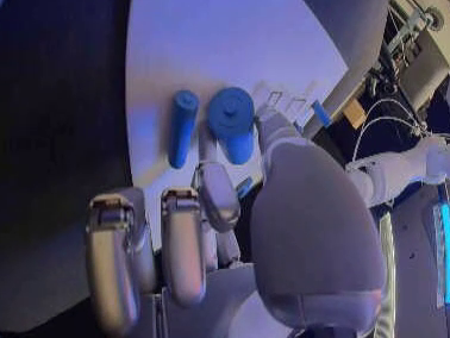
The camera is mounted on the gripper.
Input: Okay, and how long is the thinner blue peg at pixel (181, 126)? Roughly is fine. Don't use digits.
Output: forty-seven millimetres
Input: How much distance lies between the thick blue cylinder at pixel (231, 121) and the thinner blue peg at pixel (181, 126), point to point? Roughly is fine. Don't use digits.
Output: forty-two millimetres
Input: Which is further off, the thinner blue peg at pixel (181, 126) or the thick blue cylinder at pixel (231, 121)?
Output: the thick blue cylinder
